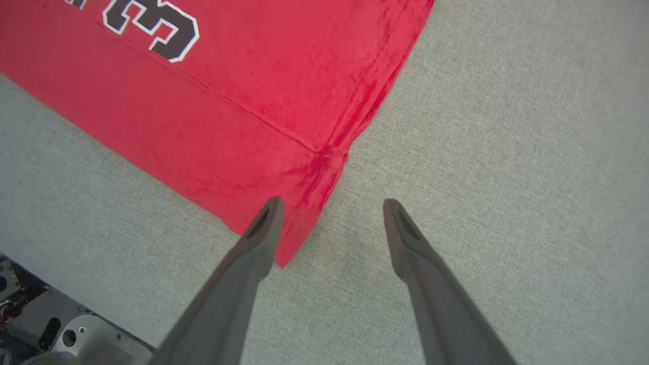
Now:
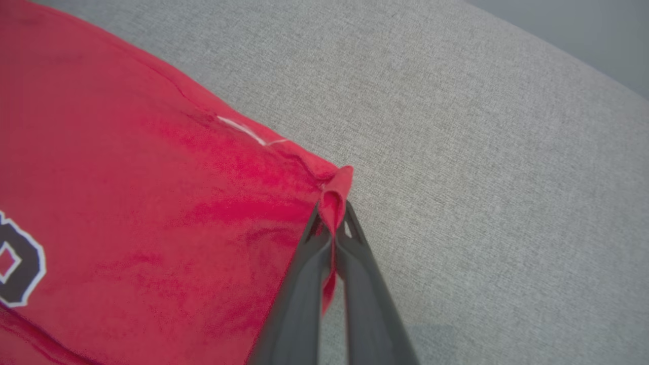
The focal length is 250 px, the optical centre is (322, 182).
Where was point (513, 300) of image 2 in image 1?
[515, 137]
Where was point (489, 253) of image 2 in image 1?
[496, 102]
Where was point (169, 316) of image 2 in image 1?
[255, 144]
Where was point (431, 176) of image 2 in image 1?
[449, 44]
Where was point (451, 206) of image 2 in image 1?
[466, 67]
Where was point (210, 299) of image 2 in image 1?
[284, 132]
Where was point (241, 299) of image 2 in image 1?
[308, 132]
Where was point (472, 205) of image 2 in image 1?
[483, 66]
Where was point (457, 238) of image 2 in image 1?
[471, 90]
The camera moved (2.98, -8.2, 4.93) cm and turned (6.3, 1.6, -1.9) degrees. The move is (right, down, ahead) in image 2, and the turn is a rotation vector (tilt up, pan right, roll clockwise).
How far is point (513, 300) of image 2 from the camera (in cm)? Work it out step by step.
Match in image 1: (515, 137)
Lens distortion: small
Without the rotation = (515, 137) rotated by (-6.3, -1.6, 1.9) degrees = (503, 172)
Parallax in y = 172 - 300 = -128 px
Pixels from centre = 172 - 182 = -10 px
Depth = (focal length × move down - pixels from centre × move ahead) / parallax = (250 × (-8.2) - (-10) × 4.93) / (-128) = (-2050 - (-49.3)) / (-128) = -2000.7 / (-128) = 15.6 cm
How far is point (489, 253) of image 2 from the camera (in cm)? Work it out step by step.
Match in image 1: (496, 102)
Lens distortion: small
Without the rotation = (496, 102) rotated by (-6.3, -1.6, 1.9) degrees = (483, 138)
Parallax in y = 138 - 253 = -115 px
Pixels from centre = 138 - 182 = -44 px
Depth = (focal length × move down - pixels from centre × move ahead) / parallax = (250 × (-8.2) - (-44) × 4.93) / (-115) = (-2050 - (-216.92)) / (-115) = -1833.08 / (-115) = 15.9 cm
